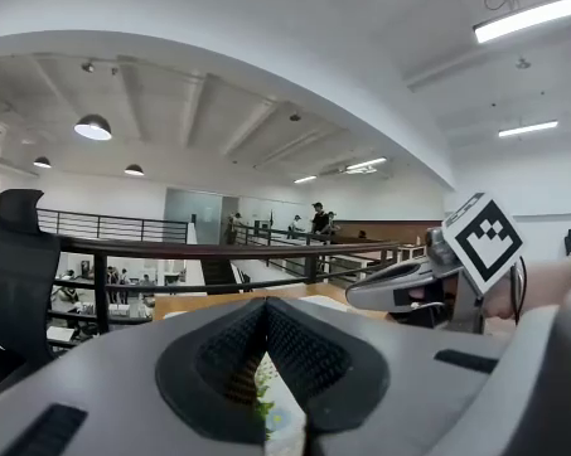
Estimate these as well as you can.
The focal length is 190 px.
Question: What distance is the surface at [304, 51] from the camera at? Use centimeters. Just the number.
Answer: 126.0

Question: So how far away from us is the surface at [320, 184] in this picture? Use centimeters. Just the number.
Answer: 680.8

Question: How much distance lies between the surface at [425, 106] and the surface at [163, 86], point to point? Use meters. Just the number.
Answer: 5.204

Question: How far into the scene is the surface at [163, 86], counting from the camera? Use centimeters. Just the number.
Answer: 276.6

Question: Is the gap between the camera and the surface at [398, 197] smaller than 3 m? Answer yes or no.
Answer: no

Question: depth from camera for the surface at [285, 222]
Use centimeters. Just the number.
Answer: 664.8

